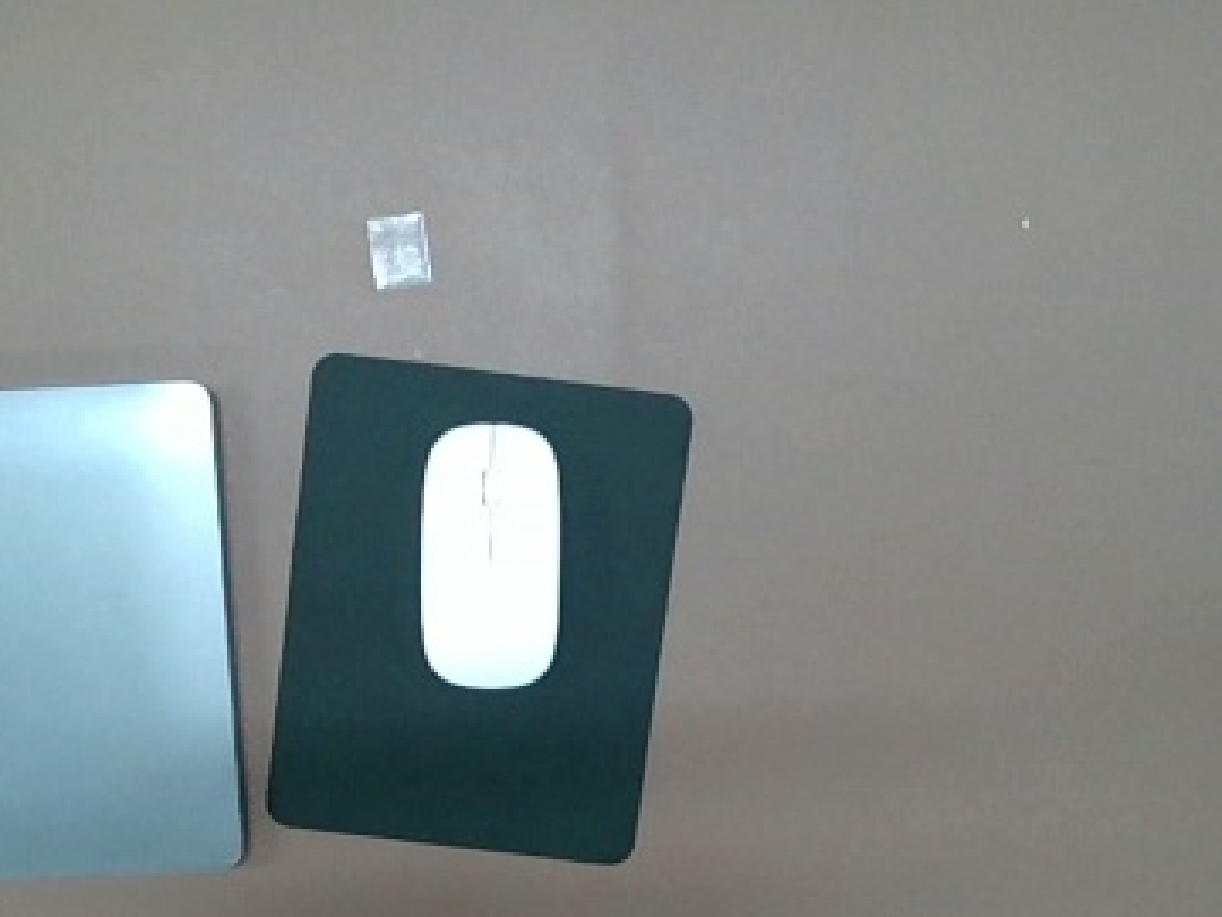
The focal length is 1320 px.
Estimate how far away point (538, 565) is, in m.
0.567
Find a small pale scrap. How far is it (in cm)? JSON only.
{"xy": [398, 239], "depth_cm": 55.3}
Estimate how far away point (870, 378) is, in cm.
55.9
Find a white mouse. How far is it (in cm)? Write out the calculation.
Position in the image: (487, 545)
Edges: (490, 422), (490, 687)
Apparent span = 687 - 422 = 265 px
Physical span ≈ 11.4 cm
Distance from the camera = focal length · physical span / apparent span = 1320 · 11.4 / 265 = 56.8 cm
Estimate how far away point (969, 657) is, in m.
0.572
